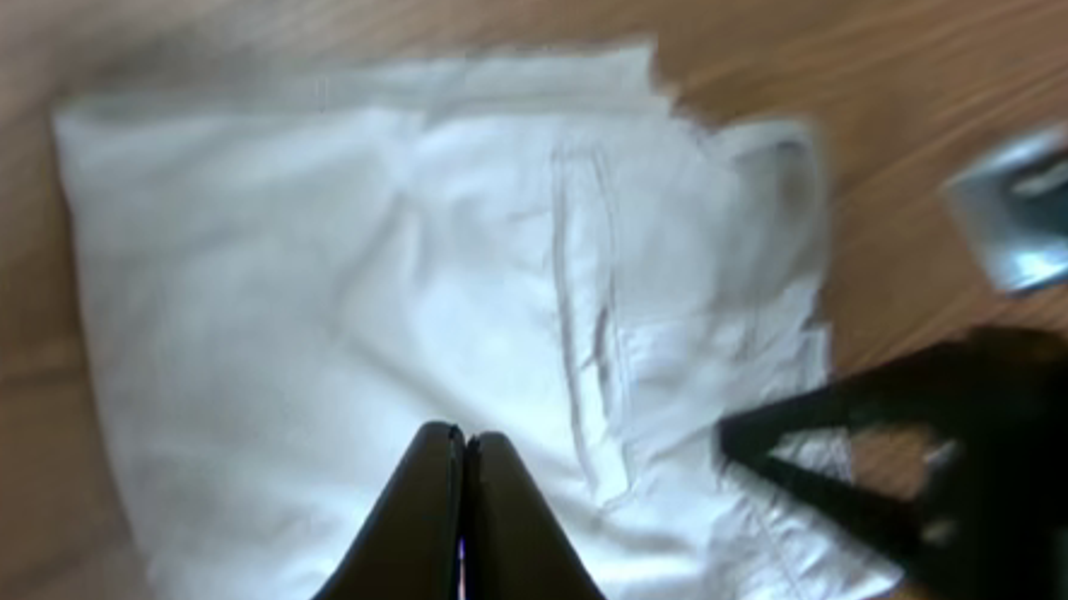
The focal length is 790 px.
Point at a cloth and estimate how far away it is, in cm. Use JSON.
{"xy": [403, 244], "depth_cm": 31.4}
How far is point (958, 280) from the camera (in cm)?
41.5
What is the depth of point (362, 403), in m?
0.312
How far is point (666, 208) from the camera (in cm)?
35.3
